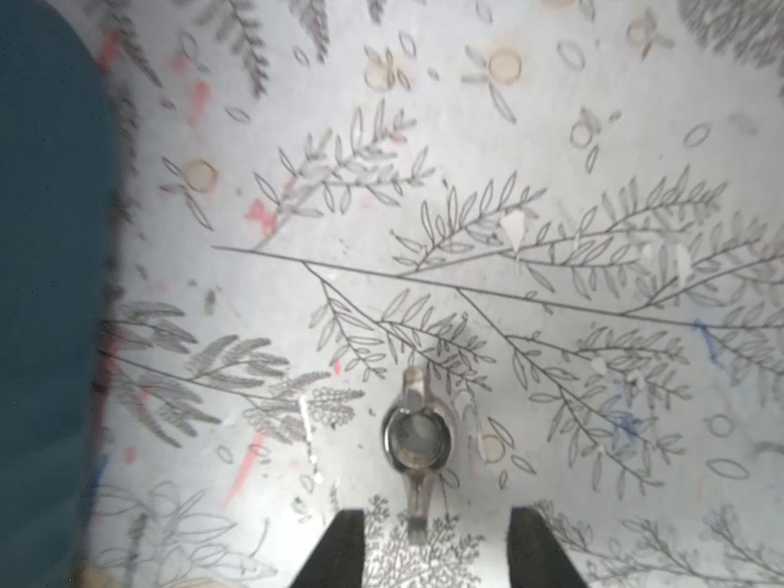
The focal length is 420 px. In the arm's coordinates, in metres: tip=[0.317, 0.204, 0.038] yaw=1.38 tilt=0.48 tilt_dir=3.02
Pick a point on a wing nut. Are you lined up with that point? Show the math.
Wing nut: pixel (416, 438)
Going straight down, the gripper lands at: (440, 497)
Gap right in the picture ≈ -0.007 m
Gap up in the picture ≈ 0.015 m
Picture right, in the arm's axes = (cos(yaw), sin(yaw)) = (cos(1.38), sin(1.38)) = (0.190, 0.982)
Picture up, in the arm's axes = (-sin(yaw), cos(yaw)) = (-0.982, 0.190)
Move = gap right × picture right + gap up × picture up = -0.007 × (0.190, 0.982) + 0.015 × (-0.982, 0.190) = (-0.016, -0.004) m
Goal = tip + move = (0.317, 0.204) + (-0.016, -0.004) = (0.301, 0.200) m
Length of the move = √((-0.016)² + (-0.004)²) = 0.016 m
Lined up (within 0.02 m)? 0.016 < 0.02, so yes
